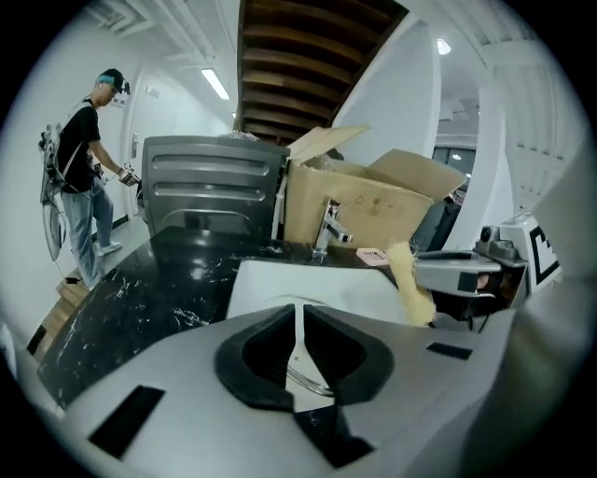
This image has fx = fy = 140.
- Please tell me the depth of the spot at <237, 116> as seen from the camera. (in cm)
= 147.1
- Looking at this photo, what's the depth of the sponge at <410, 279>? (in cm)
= 12.6
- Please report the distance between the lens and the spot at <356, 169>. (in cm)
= 85.9
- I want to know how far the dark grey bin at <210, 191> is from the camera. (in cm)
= 43.2
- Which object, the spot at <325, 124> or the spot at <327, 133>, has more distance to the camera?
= spot at <325, 124>
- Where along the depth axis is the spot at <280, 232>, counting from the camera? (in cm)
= 61.6
